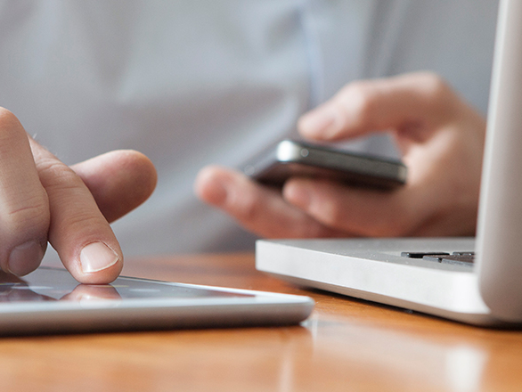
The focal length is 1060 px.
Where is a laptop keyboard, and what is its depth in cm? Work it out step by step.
Location: (443, 257)
Opposite edges: (399, 254), (473, 259)
Span in pixels = √((473 - 399)² + (259 - 254)²) = 74 px
Physical span ≈ 3.0 cm
Distance = focal length × physical span / span in pixels = 1060 × 3.0 / 74 = 43.0 cm
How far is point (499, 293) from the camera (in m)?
0.34
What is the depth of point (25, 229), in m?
0.43
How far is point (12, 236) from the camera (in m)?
0.43
